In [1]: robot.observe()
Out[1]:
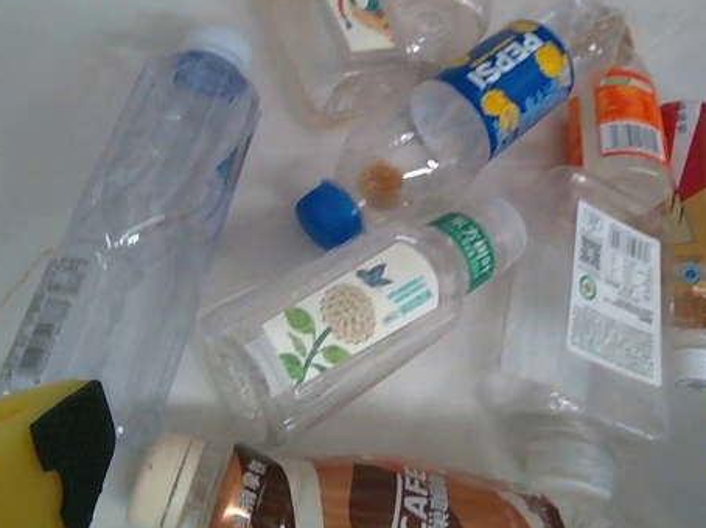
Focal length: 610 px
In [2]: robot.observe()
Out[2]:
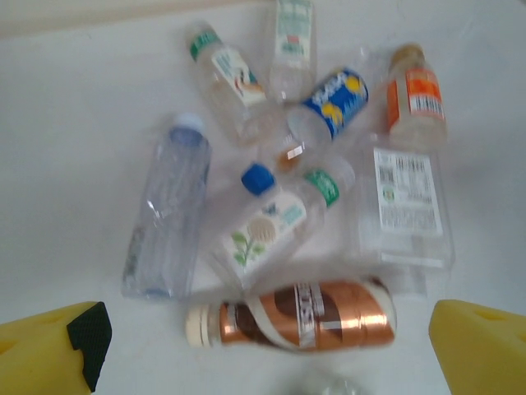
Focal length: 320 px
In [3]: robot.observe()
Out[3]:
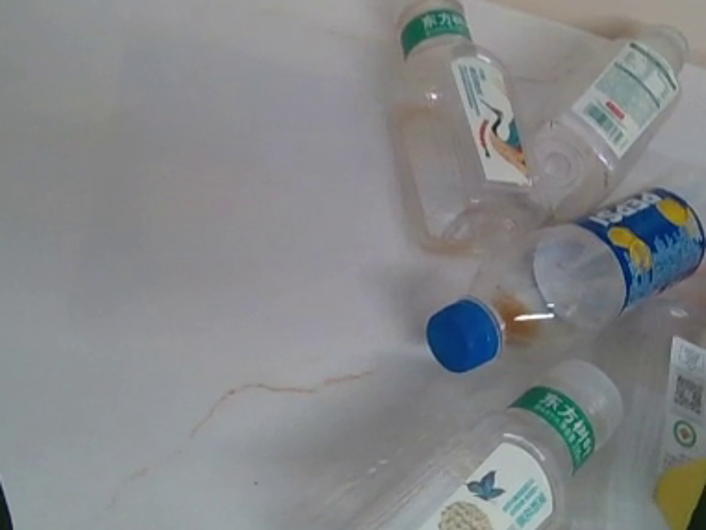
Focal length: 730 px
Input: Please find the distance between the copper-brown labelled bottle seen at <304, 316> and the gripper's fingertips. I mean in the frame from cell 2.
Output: 16.0 cm
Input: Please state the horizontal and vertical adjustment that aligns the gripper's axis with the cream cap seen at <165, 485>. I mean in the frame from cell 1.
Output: 8.3 cm to the left, 11.2 cm down
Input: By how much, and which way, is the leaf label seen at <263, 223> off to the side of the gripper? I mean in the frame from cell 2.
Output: 0.3 cm to the left
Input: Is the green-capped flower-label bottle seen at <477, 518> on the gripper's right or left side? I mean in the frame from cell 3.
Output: right
